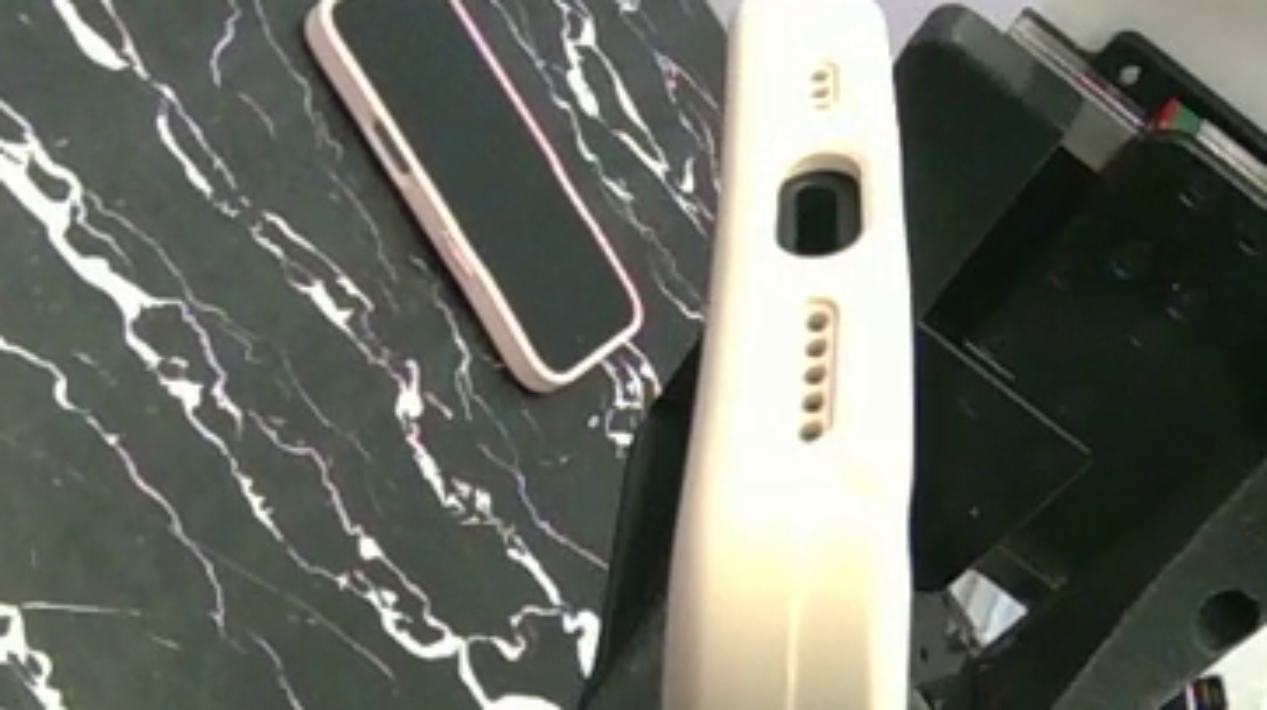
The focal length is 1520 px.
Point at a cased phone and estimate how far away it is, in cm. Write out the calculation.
Position in the image: (789, 540)
Opposite edges: (666, 646), (907, 649)
Apparent span = √((907 − 666)² + (649 − 646)²) = 241 px
True span ≈ 1.3 cm
Depth = focal length × true span ÷ apparent span = 1520 × 1.3 ÷ 241 = 8.2 cm
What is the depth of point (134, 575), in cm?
38.2
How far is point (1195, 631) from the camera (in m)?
0.214
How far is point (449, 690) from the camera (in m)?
0.455
